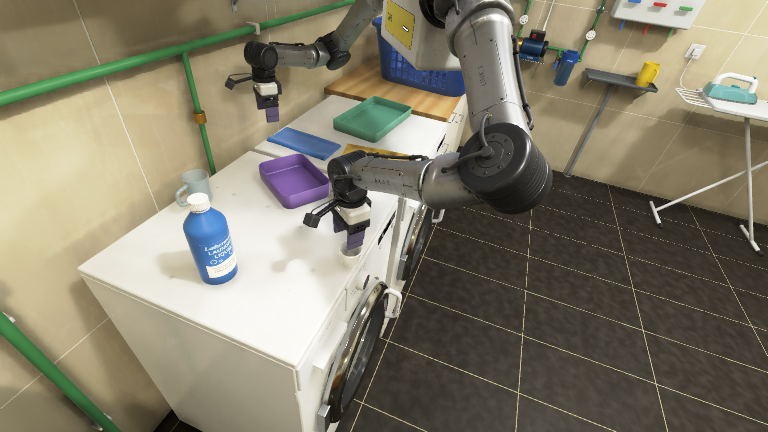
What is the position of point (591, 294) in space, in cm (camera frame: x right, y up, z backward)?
(117.9, -44.6, -199.2)

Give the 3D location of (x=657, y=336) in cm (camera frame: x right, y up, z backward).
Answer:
(141.5, -62.4, -181.4)

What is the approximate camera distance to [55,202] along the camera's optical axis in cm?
74.8

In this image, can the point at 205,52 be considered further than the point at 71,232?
Yes

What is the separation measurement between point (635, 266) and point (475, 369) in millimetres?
1383

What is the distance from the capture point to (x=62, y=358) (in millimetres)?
867

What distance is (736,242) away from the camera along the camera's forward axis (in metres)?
2.51

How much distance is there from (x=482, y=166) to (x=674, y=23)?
102.96 inches

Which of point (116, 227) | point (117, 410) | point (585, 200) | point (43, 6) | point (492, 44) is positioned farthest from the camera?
point (585, 200)

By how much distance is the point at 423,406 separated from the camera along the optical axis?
143.3cm

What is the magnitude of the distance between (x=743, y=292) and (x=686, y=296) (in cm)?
41.4

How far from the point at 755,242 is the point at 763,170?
52.2cm

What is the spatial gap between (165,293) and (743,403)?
2344 mm

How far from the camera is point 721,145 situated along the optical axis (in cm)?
253.1

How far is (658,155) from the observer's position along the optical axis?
271.1cm

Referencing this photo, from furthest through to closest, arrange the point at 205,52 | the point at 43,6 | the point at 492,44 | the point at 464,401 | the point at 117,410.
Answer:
the point at 464,401 → the point at 117,410 → the point at 205,52 → the point at 43,6 → the point at 492,44

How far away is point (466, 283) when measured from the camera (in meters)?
1.96

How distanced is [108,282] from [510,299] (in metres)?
1.75

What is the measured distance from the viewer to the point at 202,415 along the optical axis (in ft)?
3.71

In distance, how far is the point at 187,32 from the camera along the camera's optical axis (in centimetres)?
92.1

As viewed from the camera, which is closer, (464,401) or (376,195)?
(376,195)

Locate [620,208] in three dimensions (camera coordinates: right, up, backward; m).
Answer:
(1.820, 0.058, -2.699)

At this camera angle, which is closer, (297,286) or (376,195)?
(297,286)
